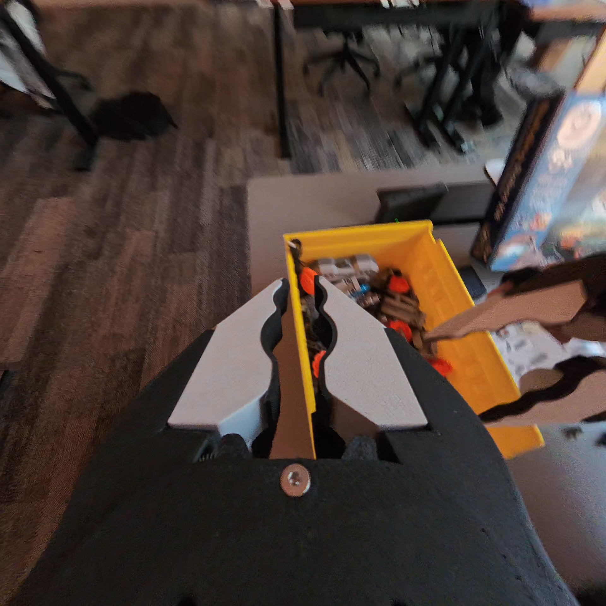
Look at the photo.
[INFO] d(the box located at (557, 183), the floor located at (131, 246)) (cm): 161
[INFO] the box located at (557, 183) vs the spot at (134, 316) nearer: box located at (557, 183)
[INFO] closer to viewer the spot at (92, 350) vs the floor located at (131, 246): spot at (92, 350)
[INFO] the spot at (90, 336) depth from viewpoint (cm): 111
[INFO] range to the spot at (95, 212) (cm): 145
